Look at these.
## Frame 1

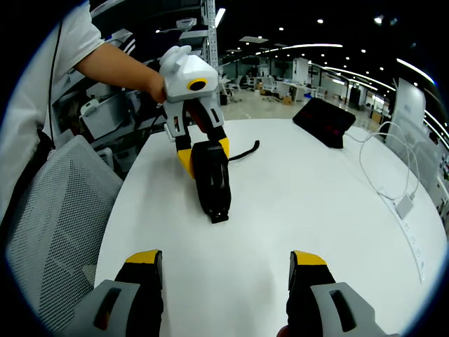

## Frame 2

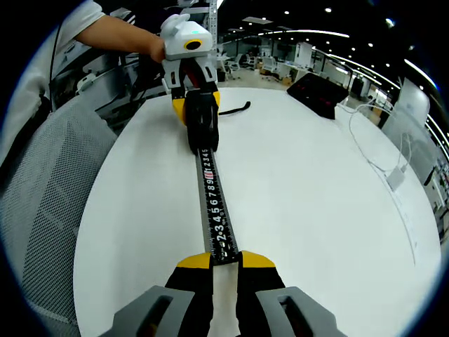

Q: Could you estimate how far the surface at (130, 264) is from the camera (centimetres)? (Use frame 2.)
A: 11.1cm.
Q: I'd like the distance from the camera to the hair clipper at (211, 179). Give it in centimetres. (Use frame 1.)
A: 18.9cm.
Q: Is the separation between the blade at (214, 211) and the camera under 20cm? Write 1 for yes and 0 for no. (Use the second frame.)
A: 1
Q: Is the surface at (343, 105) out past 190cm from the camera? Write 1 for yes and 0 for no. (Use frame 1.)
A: 1
